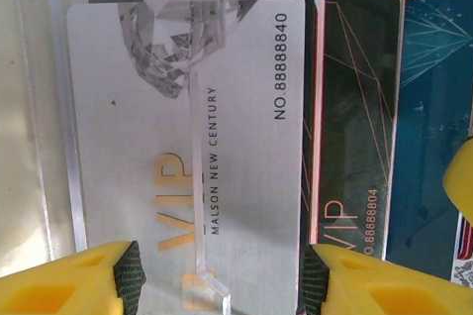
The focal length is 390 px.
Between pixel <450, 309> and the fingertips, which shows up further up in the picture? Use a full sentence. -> The fingertips are further up in the picture.
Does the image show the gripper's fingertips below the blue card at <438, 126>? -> Yes.
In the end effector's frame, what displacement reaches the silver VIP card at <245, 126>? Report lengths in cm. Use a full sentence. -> In the end effector's own frame, reaching the silver VIP card at <245, 126> takes a move of 0.6 centimeters right, 2.9 centimeters up and 1.4 centimeters forward.
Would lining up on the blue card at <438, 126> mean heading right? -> Yes
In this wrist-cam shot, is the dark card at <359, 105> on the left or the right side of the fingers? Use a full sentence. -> The dark card at <359, 105> is positioned to the gripper's right.
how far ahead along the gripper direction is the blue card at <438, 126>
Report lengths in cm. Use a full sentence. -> Looking down the gripper's axis, the fingertips are behind the blue card at <438, 126> by 3.0 centimeters.
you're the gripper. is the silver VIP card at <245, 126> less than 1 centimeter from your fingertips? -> No
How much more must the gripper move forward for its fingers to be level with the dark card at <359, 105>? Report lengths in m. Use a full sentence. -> In the gripper's forward direction, the gap from the tips to the dark card at <359, 105> measures 0.028 meters.
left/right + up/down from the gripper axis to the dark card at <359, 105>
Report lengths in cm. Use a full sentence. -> The alignment correction needed for the dark card at <359, 105> in the gripper's own frame is 3.7 centimeters right and 2.9 centimeters up.
